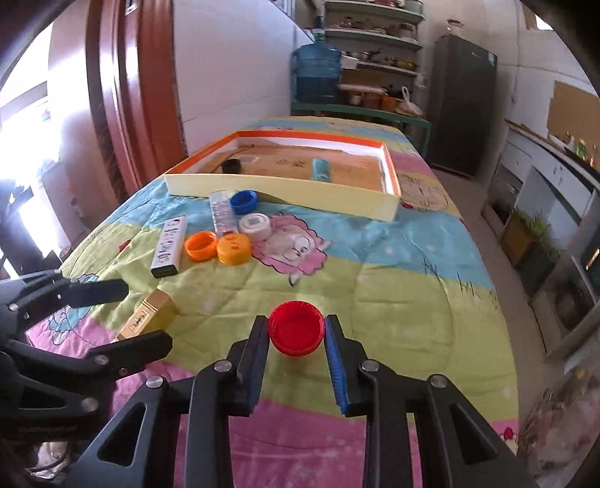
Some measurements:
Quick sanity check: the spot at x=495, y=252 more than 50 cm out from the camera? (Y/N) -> Y
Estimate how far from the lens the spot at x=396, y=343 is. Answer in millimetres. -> Depth: 137 mm.
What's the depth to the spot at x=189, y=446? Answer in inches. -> It's roughly 1.6 in from the lens.
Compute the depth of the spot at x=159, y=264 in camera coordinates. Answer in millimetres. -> The depth is 175 mm.
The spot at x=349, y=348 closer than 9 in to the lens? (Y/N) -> Y
